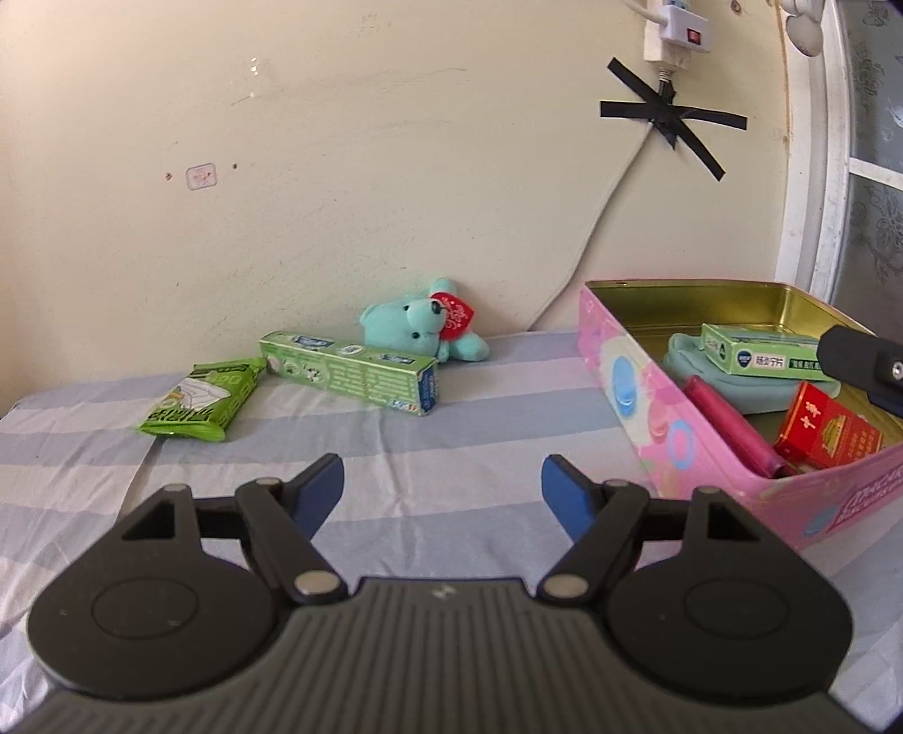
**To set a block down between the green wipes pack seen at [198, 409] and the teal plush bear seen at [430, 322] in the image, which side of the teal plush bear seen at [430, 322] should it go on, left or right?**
left

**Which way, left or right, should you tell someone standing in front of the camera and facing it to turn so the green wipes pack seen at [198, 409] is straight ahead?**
right

